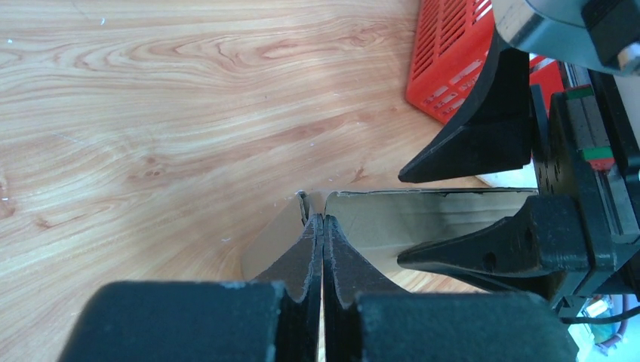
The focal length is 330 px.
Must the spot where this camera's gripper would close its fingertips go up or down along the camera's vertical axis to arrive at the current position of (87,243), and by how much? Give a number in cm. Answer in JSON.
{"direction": "down", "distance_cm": 2.3}

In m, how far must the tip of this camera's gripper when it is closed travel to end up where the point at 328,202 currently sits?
0.011

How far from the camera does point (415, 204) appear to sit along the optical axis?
0.581 feet

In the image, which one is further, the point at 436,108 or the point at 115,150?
the point at 436,108

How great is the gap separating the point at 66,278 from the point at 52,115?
0.117 meters

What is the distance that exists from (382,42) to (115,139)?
33.8 cm

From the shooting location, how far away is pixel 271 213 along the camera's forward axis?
0.287 metres

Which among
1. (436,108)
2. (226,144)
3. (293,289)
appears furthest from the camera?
(436,108)

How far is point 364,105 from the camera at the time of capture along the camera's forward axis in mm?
382

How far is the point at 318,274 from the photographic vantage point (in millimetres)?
86

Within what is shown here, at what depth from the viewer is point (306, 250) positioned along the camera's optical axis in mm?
101

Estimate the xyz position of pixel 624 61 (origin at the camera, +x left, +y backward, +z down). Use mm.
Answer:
(-64, -69, -26)

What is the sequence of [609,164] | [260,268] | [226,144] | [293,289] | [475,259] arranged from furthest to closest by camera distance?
1. [226,144]
2. [260,268]
3. [475,259]
4. [609,164]
5. [293,289]

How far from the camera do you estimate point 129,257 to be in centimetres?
22.7

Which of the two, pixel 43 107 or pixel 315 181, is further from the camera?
pixel 315 181

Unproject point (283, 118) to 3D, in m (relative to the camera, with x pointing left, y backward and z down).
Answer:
(0.042, -0.323, -0.065)

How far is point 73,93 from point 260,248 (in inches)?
7.27

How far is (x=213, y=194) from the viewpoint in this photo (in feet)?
0.880

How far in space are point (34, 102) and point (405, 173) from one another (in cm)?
26.6

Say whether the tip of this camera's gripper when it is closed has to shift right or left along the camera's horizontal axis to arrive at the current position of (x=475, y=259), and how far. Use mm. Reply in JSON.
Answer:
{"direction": "right", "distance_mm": 66}

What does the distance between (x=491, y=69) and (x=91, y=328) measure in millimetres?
160

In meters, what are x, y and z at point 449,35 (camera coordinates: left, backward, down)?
(-0.135, -0.354, -0.162)

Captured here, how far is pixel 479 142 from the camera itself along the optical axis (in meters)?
0.178

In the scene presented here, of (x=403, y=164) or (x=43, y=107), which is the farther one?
(x=403, y=164)

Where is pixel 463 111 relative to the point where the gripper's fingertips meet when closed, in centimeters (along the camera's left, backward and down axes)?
(-7.4, -2.2, -5.6)

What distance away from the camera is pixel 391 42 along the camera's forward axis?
44.2 centimetres

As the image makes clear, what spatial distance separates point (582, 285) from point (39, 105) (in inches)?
12.89
